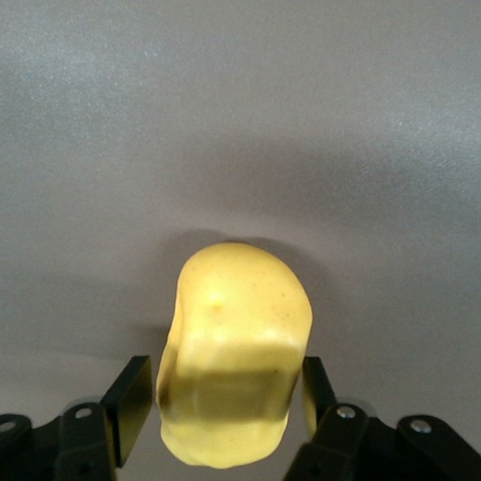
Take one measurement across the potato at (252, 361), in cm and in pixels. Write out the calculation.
Real span ≈ 5.1 cm
Edge pixels: (166, 343), (300, 372)
Span in the image = √((300 - 166)² + (372 - 343)²) = 137 px
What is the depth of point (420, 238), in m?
0.161
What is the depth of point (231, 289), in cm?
13.4
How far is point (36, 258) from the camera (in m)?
0.163
